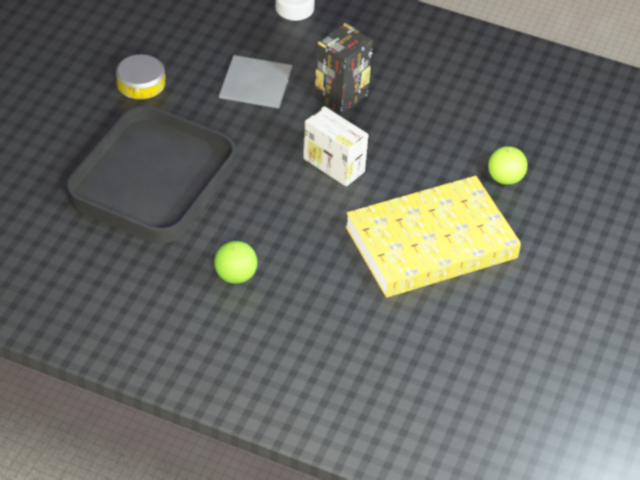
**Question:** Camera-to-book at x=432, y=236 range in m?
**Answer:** In camera coordinates, the book at x=432, y=236 has a depth of 2.62 metres.

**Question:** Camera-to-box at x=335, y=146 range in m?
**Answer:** In camera coordinates, the box at x=335, y=146 has a depth of 2.69 metres.

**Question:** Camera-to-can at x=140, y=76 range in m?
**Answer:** In camera coordinates, the can at x=140, y=76 has a depth of 2.84 metres.

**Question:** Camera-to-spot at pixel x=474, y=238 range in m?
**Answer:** In camera coordinates, the spot at pixel x=474, y=238 has a depth of 2.62 metres.

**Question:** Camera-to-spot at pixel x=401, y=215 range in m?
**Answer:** In camera coordinates, the spot at pixel x=401, y=215 has a depth of 2.65 metres.

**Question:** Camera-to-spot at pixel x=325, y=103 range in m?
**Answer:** In camera coordinates, the spot at pixel x=325, y=103 has a depth of 2.86 metres.

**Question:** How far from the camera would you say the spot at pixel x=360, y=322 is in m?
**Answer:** The camera sees the spot at pixel x=360, y=322 at a depth of 2.54 metres.

